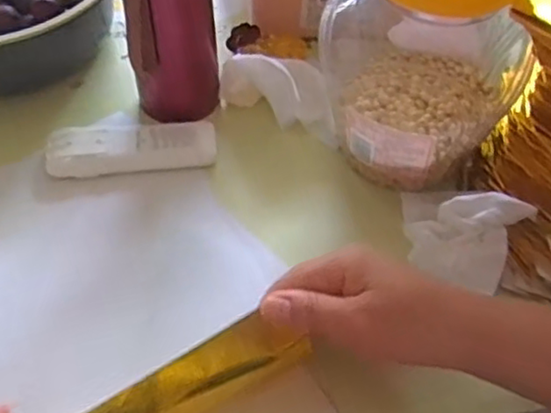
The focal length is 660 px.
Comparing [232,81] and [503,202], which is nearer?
[503,202]

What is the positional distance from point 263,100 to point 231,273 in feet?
0.57

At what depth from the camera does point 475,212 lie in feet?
1.51

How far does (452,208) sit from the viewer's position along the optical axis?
0.47m

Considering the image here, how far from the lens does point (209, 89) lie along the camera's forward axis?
1.841 ft

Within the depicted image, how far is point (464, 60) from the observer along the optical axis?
21.13 inches

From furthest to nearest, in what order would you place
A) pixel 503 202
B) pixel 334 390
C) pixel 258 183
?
1. pixel 258 183
2. pixel 503 202
3. pixel 334 390

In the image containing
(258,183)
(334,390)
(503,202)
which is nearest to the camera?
(334,390)

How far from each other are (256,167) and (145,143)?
0.292 feet

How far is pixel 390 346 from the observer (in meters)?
0.36

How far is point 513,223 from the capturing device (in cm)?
47.0

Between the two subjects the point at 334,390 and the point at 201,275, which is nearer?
the point at 334,390

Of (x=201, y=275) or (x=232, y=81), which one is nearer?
(x=201, y=275)

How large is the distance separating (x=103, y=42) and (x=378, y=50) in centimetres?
25.1

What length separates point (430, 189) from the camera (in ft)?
1.69

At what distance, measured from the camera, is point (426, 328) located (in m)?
0.36

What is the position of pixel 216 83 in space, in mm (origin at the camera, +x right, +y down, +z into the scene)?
(-49, -105, 564)

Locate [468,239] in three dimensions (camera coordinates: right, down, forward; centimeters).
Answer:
(13.9, 2.4, 46.7)

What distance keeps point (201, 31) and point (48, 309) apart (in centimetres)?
23.1

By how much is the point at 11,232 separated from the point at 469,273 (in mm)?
326

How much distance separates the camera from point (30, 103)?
592mm

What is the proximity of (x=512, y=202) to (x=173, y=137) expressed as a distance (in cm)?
26.7

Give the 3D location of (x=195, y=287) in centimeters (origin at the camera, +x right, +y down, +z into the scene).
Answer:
(-5.4, 5.4, 46.5)
